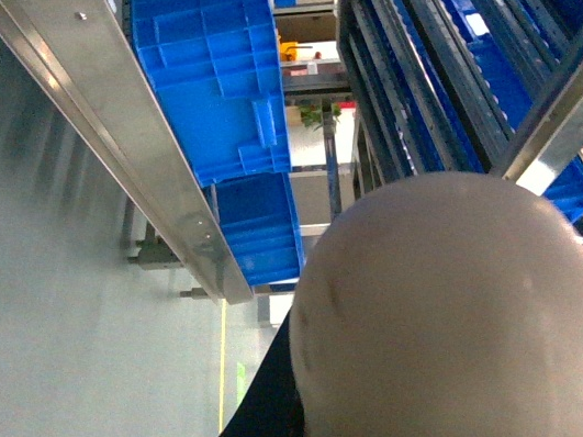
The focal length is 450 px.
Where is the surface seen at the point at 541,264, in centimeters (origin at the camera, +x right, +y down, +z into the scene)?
(4.1, 0.7, 7.2)

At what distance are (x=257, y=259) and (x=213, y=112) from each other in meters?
0.428

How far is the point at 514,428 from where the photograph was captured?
0.067 metres

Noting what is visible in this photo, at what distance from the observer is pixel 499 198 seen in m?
0.078

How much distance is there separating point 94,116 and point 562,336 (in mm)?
524

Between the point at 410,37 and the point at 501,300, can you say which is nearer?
the point at 501,300

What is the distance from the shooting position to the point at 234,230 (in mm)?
898

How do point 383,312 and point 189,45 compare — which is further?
point 189,45

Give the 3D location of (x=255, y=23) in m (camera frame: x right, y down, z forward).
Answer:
(-0.041, -0.220, 0.501)

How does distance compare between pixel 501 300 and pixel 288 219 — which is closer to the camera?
pixel 501 300

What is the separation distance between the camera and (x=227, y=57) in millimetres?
512

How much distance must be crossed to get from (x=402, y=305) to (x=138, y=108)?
20.30 inches

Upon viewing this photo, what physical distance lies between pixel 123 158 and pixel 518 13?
63.7 cm

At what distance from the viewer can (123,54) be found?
45.5 centimetres

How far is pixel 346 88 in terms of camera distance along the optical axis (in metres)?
1.278

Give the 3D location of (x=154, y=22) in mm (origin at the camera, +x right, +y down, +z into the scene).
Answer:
(-156, -223, 507)

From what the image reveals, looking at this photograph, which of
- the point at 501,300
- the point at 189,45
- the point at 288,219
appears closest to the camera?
the point at 501,300

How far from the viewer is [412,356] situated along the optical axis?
0.071 m

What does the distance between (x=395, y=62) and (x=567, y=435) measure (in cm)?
110.3

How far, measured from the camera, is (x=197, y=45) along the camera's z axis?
1.648 feet

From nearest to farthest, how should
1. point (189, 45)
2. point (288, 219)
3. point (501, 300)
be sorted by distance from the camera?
1. point (501, 300)
2. point (189, 45)
3. point (288, 219)

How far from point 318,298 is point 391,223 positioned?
19 mm

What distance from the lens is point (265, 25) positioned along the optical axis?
0.502 meters
